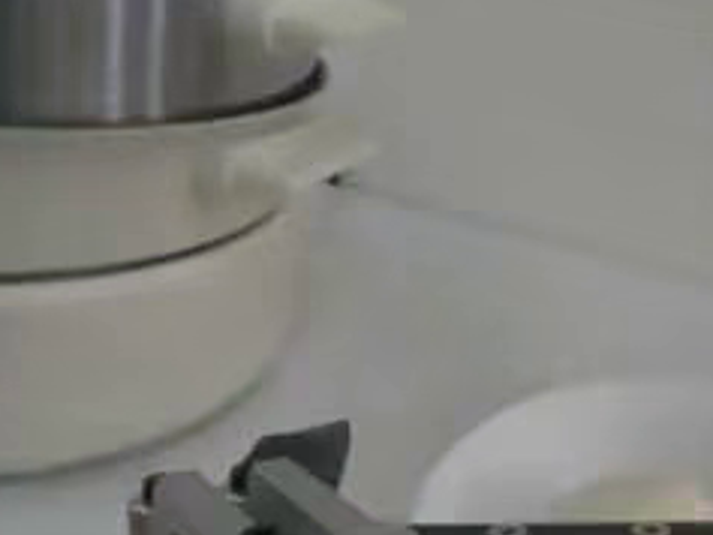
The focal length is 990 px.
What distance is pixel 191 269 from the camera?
395mm

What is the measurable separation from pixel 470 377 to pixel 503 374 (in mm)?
21

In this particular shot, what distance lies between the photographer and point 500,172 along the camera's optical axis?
69.4 centimetres

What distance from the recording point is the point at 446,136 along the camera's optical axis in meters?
0.704

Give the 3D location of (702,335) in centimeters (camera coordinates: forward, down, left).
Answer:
(62.9, 4.5, -22.7)

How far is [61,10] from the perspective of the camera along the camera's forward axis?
32.6 cm

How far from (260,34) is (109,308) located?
114 millimetres

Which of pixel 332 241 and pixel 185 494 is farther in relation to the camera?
pixel 332 241

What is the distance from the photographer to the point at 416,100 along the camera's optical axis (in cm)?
70.6

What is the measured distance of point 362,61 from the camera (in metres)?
0.716

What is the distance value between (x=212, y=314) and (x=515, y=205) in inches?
13.26

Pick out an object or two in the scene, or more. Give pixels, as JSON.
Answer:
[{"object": "plate", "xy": [594, 461]}]

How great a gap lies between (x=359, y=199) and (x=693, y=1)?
275 mm

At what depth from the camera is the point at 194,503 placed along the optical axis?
17.6 cm

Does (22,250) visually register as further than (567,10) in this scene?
No

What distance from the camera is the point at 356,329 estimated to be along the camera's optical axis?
57.2cm

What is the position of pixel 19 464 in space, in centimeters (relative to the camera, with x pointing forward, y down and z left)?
(39.6, 7.2, 12.3)

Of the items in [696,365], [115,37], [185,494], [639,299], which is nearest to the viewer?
[185,494]
